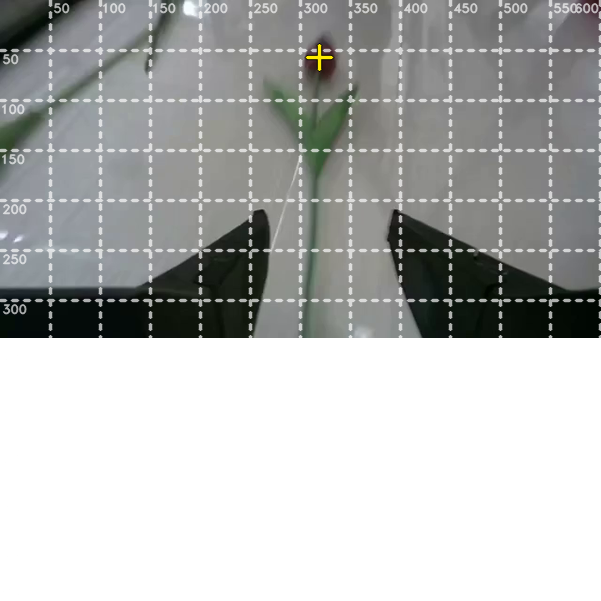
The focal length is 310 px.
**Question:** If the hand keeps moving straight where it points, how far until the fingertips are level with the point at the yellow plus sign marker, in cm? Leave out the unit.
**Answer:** 22.0

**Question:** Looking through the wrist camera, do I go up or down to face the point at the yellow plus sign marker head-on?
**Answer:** up

